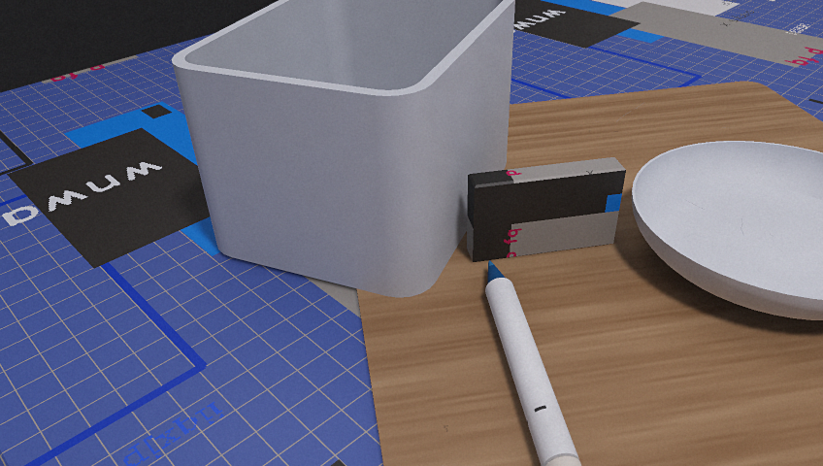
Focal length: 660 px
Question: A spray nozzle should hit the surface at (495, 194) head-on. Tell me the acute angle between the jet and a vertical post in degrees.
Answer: 90

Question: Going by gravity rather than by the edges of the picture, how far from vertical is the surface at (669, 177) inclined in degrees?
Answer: 36

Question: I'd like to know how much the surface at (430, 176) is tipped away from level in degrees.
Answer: 90

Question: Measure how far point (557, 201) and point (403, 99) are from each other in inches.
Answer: 3

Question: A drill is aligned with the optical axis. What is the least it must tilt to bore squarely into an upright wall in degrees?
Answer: 35

